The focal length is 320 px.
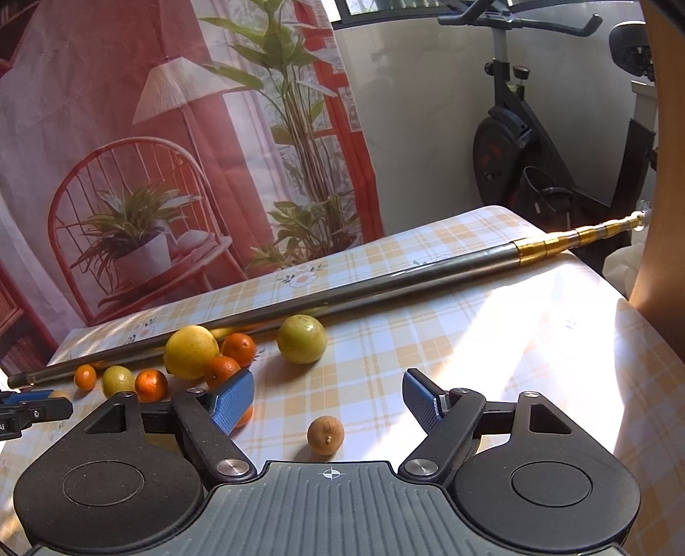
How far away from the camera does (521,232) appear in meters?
0.381

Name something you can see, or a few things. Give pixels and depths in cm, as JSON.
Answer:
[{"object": "yellow-and-white checked tablecloth", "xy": [471, 334], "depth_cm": 27.2}]

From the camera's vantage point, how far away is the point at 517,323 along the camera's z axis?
26.2 cm

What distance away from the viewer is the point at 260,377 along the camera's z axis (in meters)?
0.307

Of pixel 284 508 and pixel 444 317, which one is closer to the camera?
pixel 284 508

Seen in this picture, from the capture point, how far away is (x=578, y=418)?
0.169 metres

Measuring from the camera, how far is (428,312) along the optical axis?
0.313 meters

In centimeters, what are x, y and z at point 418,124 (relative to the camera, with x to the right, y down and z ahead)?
(37.7, -73.6, 116.5)

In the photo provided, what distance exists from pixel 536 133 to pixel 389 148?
646 mm

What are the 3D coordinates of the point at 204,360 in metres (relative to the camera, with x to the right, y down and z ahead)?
(-0.129, 0.063, 0.310)

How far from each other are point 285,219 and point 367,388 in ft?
2.231

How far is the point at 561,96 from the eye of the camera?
0.715 metres

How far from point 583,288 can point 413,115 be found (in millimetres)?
1168

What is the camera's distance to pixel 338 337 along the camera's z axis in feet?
1.053

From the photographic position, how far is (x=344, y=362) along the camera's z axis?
29.4cm

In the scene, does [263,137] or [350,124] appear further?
[350,124]

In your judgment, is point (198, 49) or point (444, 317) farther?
point (198, 49)

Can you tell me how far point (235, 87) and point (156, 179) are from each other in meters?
0.296
